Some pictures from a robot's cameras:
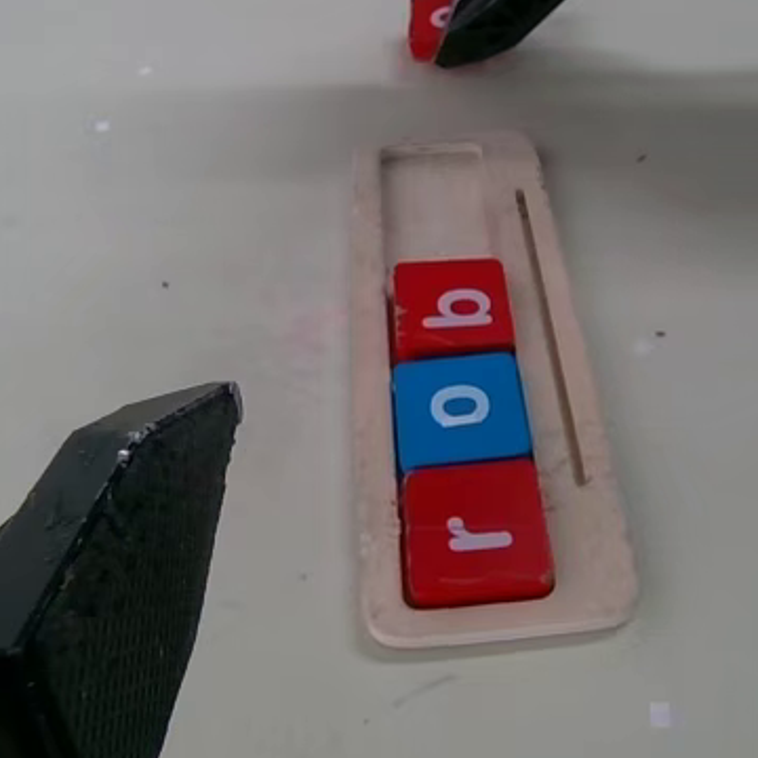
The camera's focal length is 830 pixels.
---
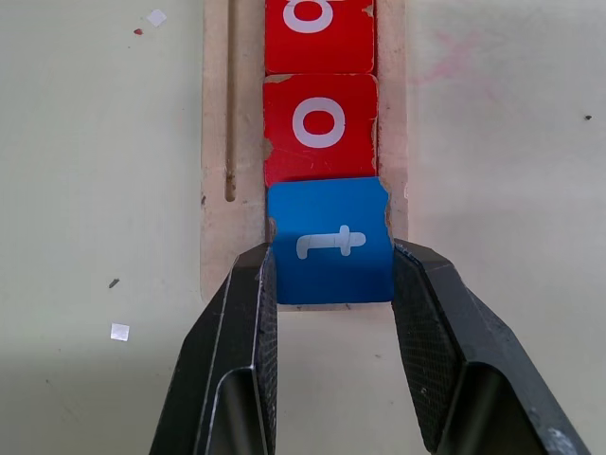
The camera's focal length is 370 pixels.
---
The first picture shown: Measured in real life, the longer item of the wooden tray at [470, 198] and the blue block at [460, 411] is the wooden tray.
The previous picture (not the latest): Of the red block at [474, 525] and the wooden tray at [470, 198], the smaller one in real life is the red block.
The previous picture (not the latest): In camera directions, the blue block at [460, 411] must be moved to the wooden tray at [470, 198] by 0.4 cm to the right, 6.1 cm up and 5.5 cm forward.
